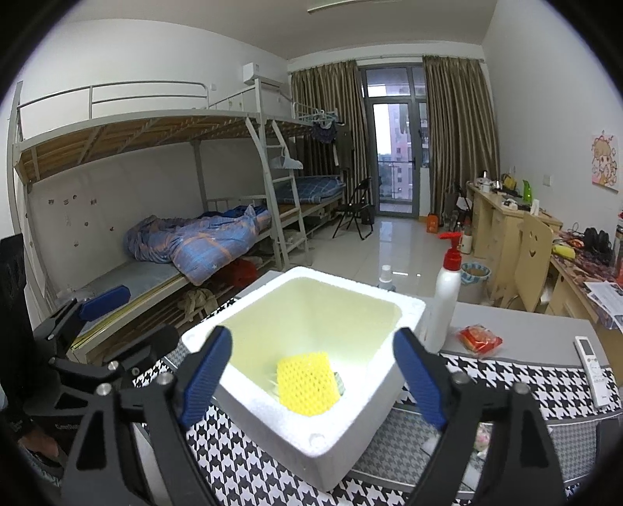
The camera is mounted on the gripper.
What distance separates the curtained balcony door seen at <393, 152> from the camera? A rough figure will do. Tell me briefly.
Answer:
3.4 m from the camera.
How far does pixel <507, 298> lie from the point of view of this shot? A rough figure will do. Tell me briefly.
Answer:
1.1 m or so.
Estimate the extra distance from the camera to pixel <388, 154> compared with pixel <188, 145>. A rough figure will do. Tell me briefly.
Answer:
About 1.3 m further away.
